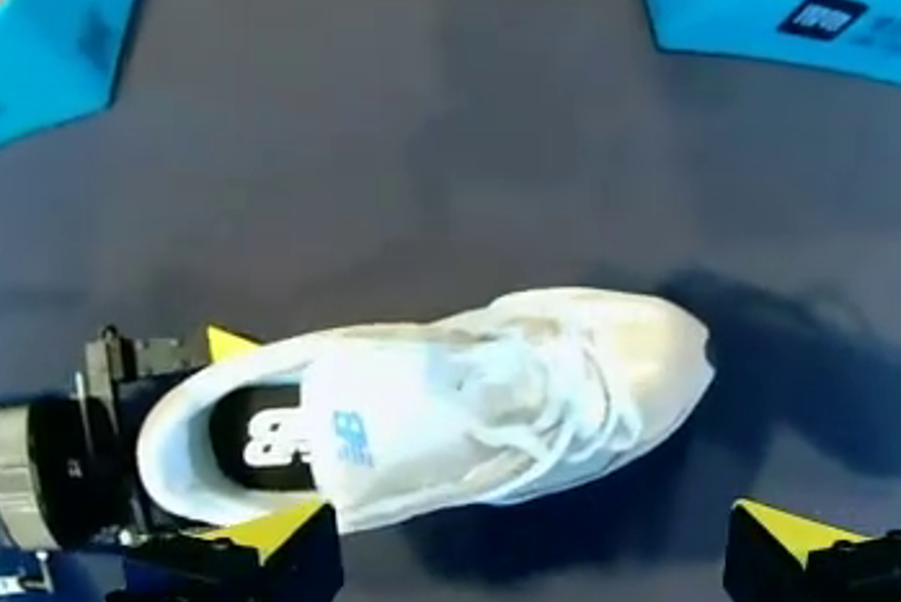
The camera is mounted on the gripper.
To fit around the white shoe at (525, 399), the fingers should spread 7.8 cm.
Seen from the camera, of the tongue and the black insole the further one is the black insole.
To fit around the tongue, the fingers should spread 9.5 cm.
